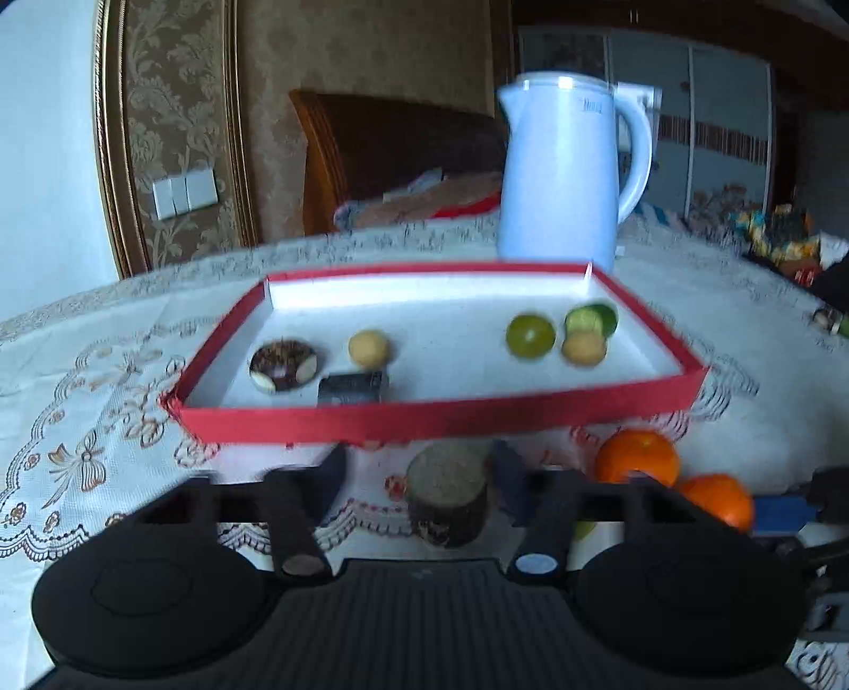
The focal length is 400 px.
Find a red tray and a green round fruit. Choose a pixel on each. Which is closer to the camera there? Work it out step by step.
Red tray: at (435, 419), depth ≈ 19.7 cm
Green round fruit: at (530, 337), depth ≈ 25.9 cm
Compare the depths: 19.7 < 25.9
Answer: red tray
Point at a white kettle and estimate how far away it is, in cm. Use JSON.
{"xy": [562, 169], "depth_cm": 37.6}
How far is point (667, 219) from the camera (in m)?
1.63
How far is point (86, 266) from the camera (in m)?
0.63
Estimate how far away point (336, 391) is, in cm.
19.9
